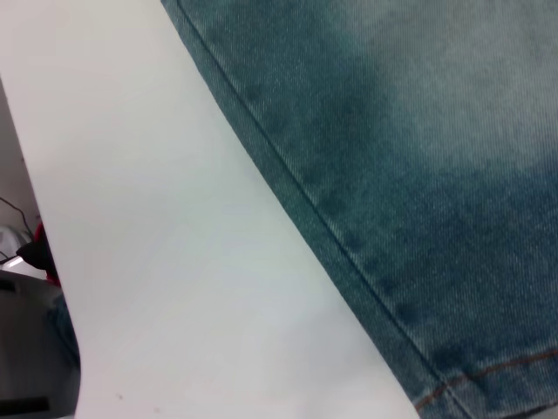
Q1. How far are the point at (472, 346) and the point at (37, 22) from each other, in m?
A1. 0.276 m

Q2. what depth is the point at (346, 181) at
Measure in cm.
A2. 22.2 cm

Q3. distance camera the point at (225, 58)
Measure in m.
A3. 0.248 m

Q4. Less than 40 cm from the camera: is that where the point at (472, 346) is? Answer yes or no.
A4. yes

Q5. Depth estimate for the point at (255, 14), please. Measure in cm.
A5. 25.0 cm

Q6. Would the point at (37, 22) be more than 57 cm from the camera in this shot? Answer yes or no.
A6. no

